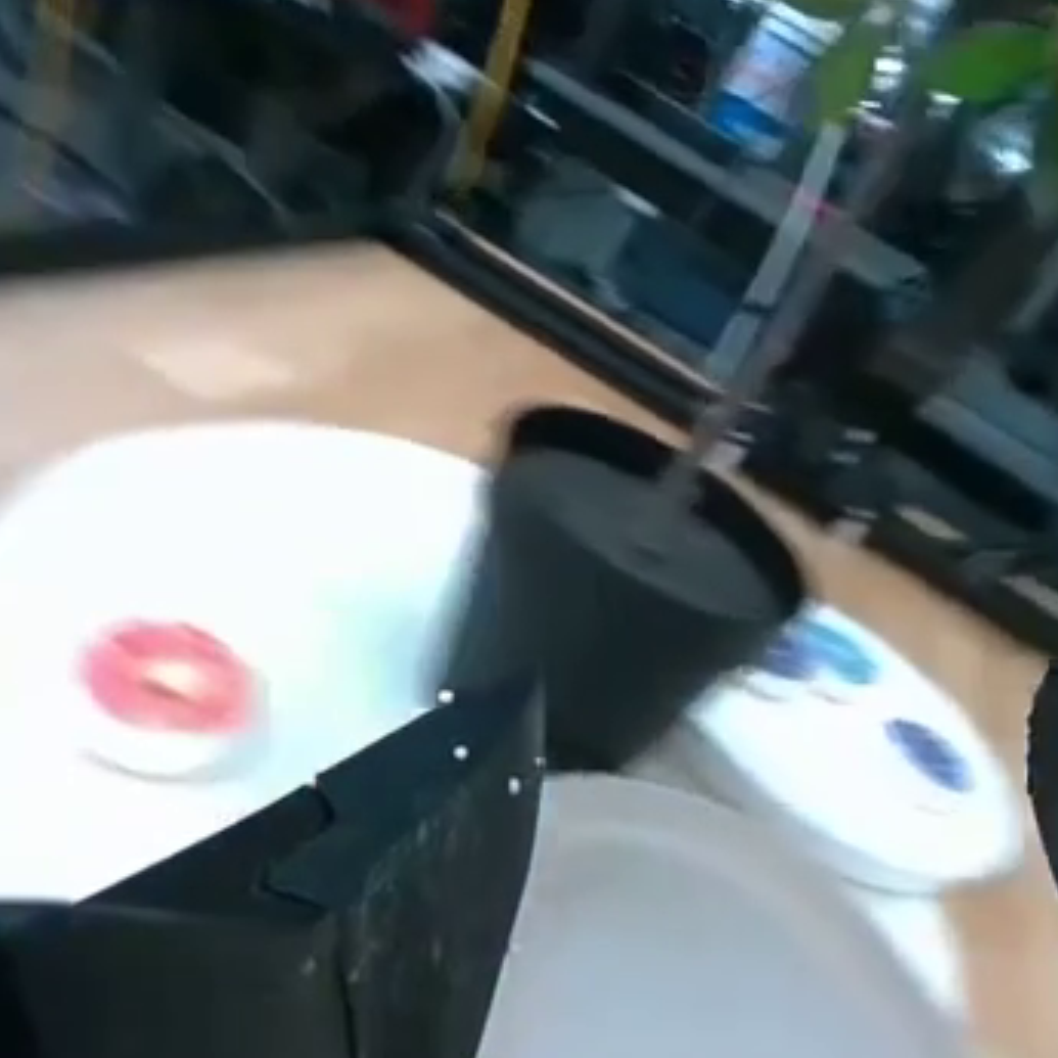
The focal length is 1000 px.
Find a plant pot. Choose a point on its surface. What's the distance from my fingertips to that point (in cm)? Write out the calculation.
Where the fingertips would meet: pixel (757, 709), depth ≈ 11.0 cm
Plant pot: pixel (633, 617), depth ≈ 28.9 cm
Ahead = object depth - fingertip depth = 28.9 - 11.0 = 17.9 cm
Right of the fingertips ≈ -1.9 cm
Down from the fingertips ≈ 0.5 cm
Straight-line distance = √(ahead² + right² + down²) = √(17.9² + (-1.9)² + 0.5²) = 18.0 cm
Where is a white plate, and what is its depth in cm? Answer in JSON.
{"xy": [700, 964], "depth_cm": 30.8}
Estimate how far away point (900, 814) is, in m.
0.44
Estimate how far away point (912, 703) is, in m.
0.50
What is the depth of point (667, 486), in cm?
34.3
